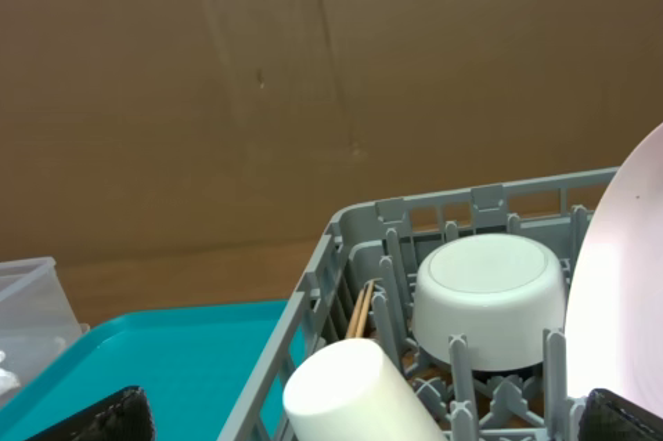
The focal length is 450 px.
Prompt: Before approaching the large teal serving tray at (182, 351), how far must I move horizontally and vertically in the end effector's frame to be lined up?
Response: It's 8 in left and 9 in down in the gripper's frame.

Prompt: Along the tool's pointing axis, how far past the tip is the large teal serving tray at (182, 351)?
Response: 12 in in the pointing direction.

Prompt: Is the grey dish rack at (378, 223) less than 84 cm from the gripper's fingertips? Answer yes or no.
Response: yes

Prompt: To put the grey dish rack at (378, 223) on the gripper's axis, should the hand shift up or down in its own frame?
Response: To aim directly at the grey dish rack at (378, 223), the end effector must shift, in its own frame, down.

